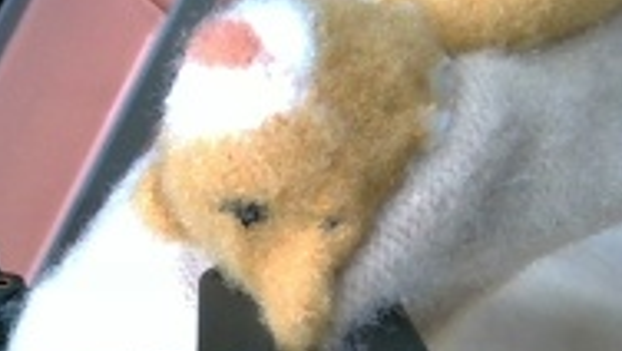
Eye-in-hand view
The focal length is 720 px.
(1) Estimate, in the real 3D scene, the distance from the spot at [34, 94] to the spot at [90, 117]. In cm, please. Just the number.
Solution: 3.9
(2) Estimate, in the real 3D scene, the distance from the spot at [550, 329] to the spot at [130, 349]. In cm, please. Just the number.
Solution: 14.9
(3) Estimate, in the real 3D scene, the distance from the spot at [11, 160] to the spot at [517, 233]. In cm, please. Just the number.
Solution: 37.6
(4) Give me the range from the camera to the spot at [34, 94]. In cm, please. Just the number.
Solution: 41.6
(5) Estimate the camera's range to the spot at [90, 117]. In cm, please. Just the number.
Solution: 44.4
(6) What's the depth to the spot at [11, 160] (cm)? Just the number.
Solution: 41.2
